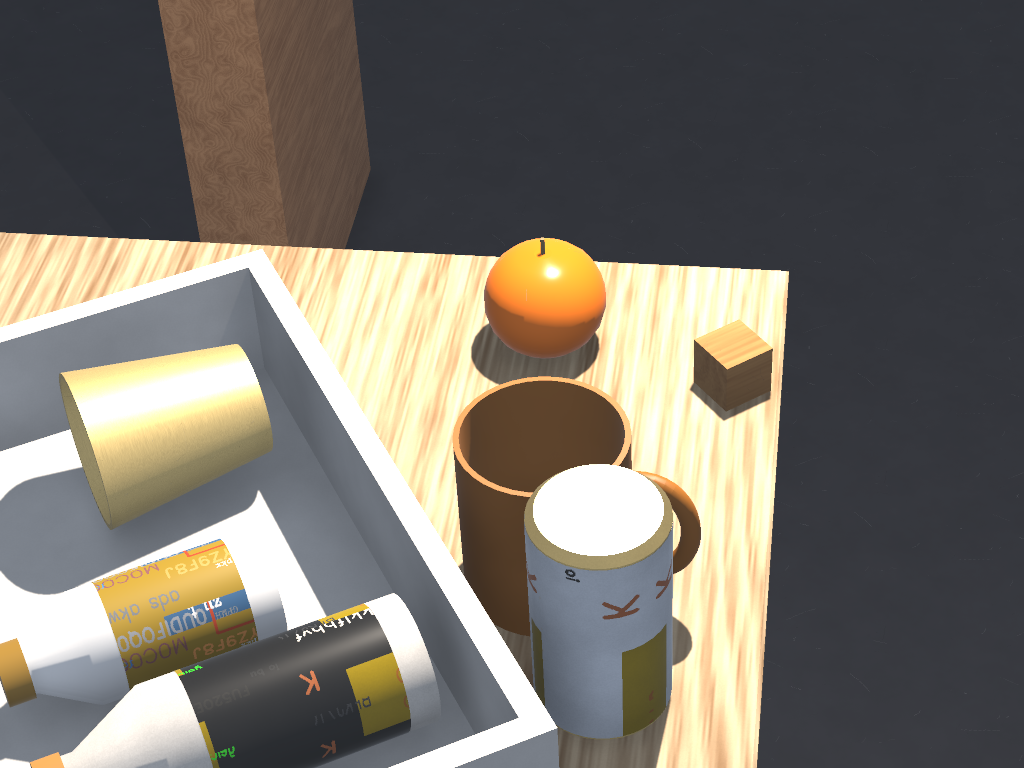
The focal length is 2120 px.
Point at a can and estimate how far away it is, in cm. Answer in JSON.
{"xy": [600, 599], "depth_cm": 92.8}
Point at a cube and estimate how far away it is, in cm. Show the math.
Location: (732, 365)
Edge pixels: (716, 329), (749, 400)
Apparent size = √((749 − 716)² + (400 − 329)²) = 78 px
Real size ≈ 4.3 cm
Depth = focal length × real size / apparent size = 2120 × 4.3 / 78 = 116.9 cm
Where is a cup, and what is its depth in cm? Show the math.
Location: (164, 426)
Edge pixels: (148, 358), (192, 489)
Apparent size = √((192 − 148)² + (489 − 358)²) = 138 px
Real size ≈ 7.1 cm
Depth = focal length × real size / apparent size = 2120 × 7.1 / 138 = 109.1 cm
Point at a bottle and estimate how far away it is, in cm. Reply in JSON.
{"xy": [146, 623], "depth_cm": 99.2}
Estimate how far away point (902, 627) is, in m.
2.194
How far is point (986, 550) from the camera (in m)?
2.271
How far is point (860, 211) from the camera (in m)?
2.738
